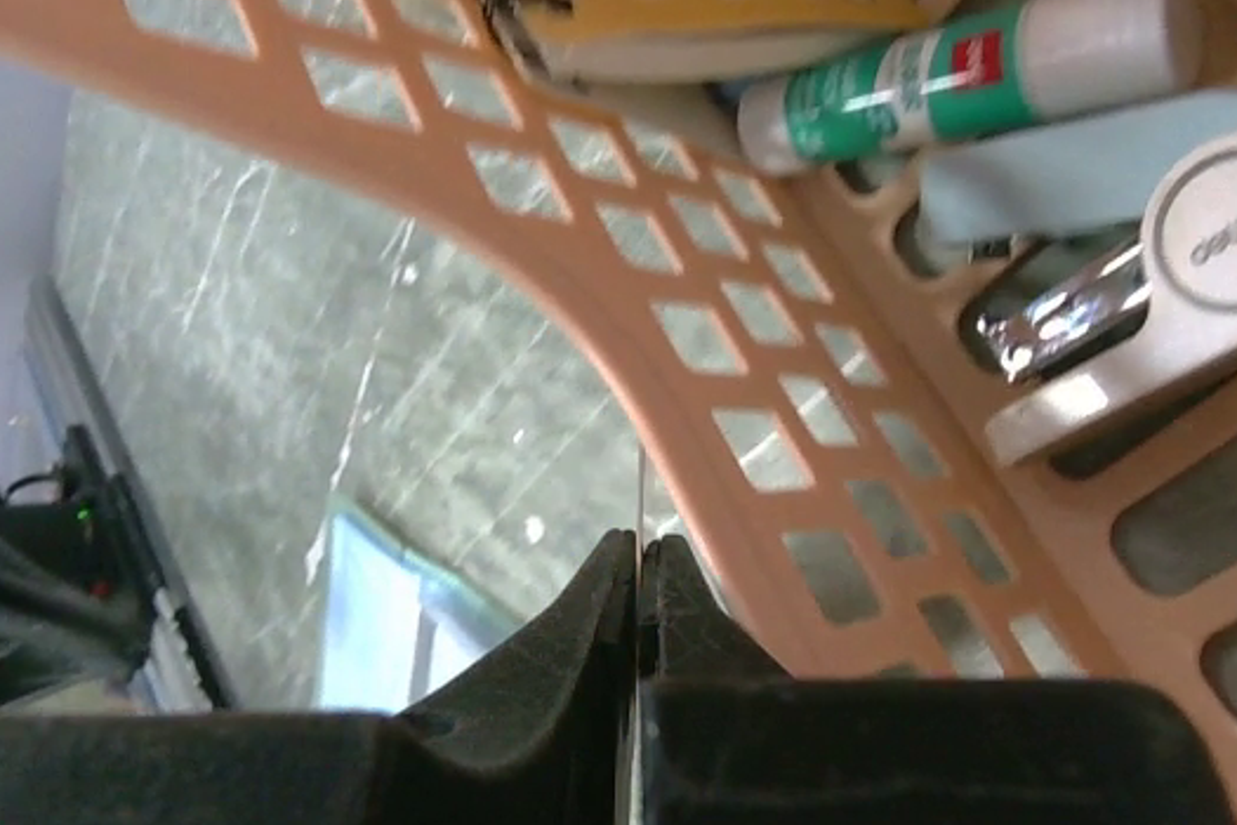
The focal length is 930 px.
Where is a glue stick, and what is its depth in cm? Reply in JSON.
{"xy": [1106, 43], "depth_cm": 14.1}
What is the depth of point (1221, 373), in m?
0.142
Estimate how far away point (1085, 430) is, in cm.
15.2
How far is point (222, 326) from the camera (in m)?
0.461
